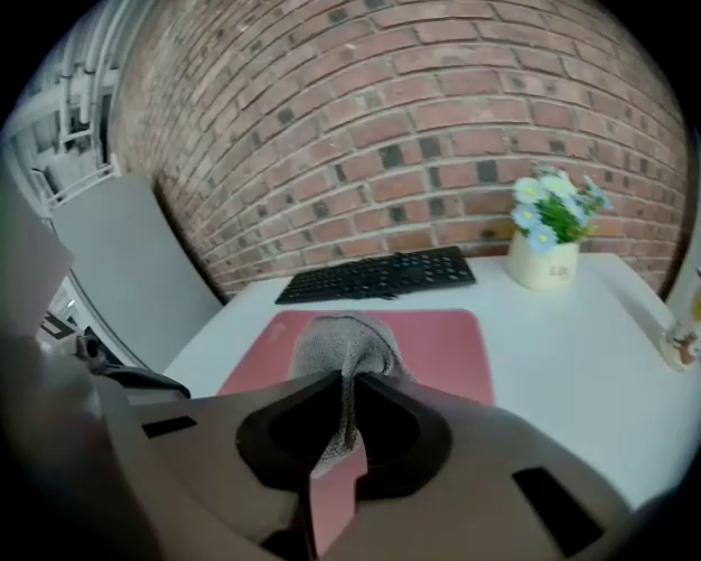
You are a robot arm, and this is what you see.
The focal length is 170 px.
What is the distance between the point at <351, 149> and the cloth seen at <344, 343>, measured point to point?
(a) 363 millimeters
(b) 217 millimeters
(c) 604 millimeters
(d) 130 millimeters

(a)

What is the distance between the point at <476, 208> and the point at <280, 143>, measured point to point?
(a) 455 millimeters
(b) 641 millimeters

(a)

What is the distance between the point at <212, 206> and the point at <198, 278>, measured point to point?
(a) 242 millimeters
(b) 678 millimeters
(c) 405 millimeters

(c)

What is the distance between the point at <427, 198> and the point at <262, 346>, measured point to point?
(a) 217 millimeters
(b) 444 millimeters

(b)

I'd like the distance from the camera to the cloth seen at <344, 343>.
(a) 208 millimeters
(b) 110 millimeters

(b)

distance camera the point at <476, 208>
(a) 285 millimeters
(b) 145 millimeters

(a)

